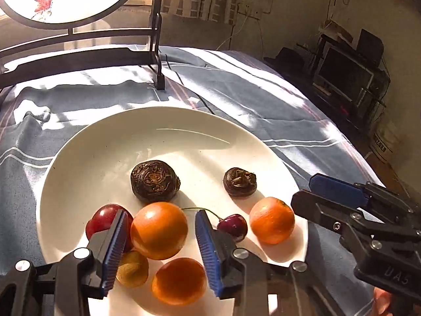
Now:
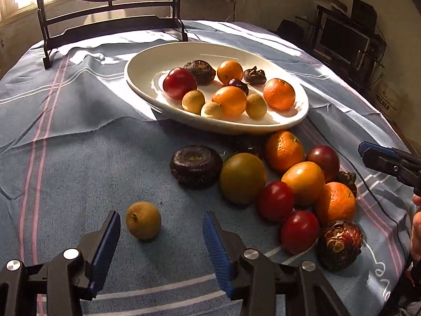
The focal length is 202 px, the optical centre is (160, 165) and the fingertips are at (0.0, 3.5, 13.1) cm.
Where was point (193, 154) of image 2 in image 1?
out of view
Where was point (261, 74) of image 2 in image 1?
[250, 181]
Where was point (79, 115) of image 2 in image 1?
out of view
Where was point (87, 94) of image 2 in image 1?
[6, 201]
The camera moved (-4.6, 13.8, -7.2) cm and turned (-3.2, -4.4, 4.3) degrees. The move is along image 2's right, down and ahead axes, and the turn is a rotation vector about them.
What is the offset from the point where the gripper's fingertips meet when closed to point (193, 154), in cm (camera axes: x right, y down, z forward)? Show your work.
In image 1: out of view, so can't triangulate
Estimated depth ≈ 16.4 cm
Right of the camera = (x - centre x) × depth / focal length = (193 - 160) × 16.4 / 202 = 2.7 cm
Down from the camera = (y - centre y) × depth / focal length = (154 - 165) × 16.4 / 202 = -0.9 cm
From the fingertips = (right, down, depth) - fingertips = (2.7, -0.9, 16.4) - (0.0, 3.5, 13.1) = (2.7, -4.4, 3.3) cm
Is that point where the fingertips would close? no
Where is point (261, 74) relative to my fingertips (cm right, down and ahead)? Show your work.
In image 1: (250, 181)
Lens distortion: too large to triangulate
Estimated depth ≈ 26.2 cm
Right of the camera ≈ 15.5 cm
Down from the camera ≈ -14.2 cm
From the fingertips = (right, down, depth) - fingertips = (15.5, -14.2, 26.2) - (0.0, 3.5, 13.1) = (15.5, -17.7, 13.1) cm
Is that point where the fingertips would close? no
